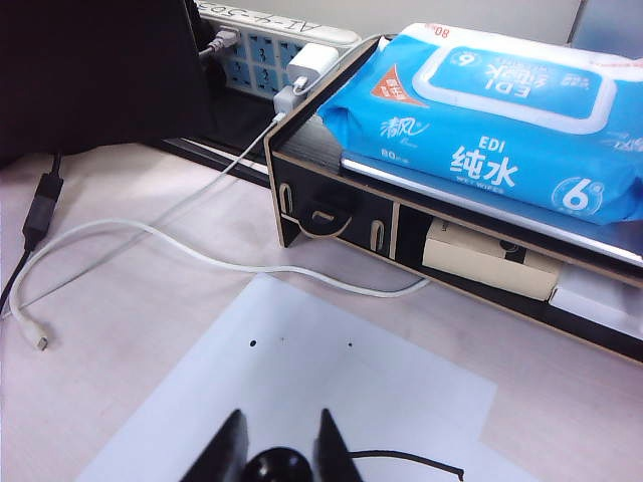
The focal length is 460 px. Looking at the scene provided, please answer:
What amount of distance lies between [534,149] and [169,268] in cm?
31.0

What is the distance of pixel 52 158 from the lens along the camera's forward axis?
20.74 inches

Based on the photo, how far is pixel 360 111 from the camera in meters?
0.29

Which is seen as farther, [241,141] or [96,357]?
[241,141]

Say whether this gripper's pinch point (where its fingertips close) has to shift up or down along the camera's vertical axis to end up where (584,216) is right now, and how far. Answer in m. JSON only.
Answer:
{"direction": "up", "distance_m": 0.050}

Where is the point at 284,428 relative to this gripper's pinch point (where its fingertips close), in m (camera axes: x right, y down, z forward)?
(-0.020, 0.091, 0.215)

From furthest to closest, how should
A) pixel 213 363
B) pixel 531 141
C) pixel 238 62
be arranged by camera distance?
pixel 238 62 > pixel 213 363 > pixel 531 141

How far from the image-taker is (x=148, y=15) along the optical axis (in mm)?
369

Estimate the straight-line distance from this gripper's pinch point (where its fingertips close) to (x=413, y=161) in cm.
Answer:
22.2

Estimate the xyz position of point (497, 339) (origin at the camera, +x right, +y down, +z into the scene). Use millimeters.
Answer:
(130, 77, 349)

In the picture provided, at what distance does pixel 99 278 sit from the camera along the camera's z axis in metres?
0.40

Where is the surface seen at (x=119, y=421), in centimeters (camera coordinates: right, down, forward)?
(-14.4, 12.6, 31.8)

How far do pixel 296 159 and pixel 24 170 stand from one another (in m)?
0.37

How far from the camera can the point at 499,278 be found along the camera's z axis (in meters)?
0.32

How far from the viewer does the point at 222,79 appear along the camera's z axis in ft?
1.98

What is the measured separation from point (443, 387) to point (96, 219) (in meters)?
0.36

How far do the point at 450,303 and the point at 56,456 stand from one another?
0.993ft

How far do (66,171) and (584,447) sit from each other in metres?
0.55

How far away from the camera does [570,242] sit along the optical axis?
10.47 inches

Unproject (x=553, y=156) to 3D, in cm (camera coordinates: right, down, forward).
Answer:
(12.3, -4.5, 25.0)

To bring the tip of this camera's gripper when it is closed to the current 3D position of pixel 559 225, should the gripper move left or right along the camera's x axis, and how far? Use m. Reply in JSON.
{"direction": "right", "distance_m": 0.143}

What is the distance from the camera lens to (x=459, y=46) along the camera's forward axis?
31.8 centimetres

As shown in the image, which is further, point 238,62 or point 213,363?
point 238,62

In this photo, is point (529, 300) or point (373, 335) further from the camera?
point (373, 335)

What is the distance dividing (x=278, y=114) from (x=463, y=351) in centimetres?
35.3

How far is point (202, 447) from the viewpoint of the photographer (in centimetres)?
30.4

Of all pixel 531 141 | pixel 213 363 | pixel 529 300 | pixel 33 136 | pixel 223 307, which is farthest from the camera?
pixel 33 136
